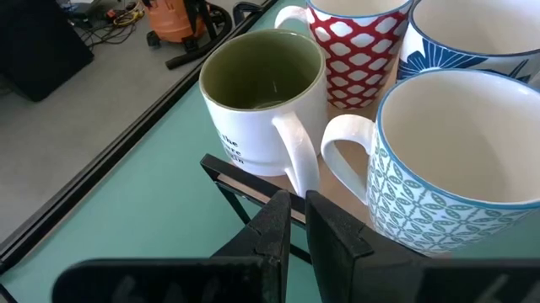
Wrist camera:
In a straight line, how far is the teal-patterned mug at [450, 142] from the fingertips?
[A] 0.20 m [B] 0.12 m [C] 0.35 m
[B]
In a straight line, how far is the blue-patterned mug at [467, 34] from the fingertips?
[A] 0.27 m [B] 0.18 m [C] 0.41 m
[B]
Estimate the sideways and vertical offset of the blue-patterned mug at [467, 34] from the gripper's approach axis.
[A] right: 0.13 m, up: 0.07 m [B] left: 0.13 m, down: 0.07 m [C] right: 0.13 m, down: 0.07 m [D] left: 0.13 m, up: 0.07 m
[A]
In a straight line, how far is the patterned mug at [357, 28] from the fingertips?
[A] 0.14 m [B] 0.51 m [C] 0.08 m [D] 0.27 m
[A]
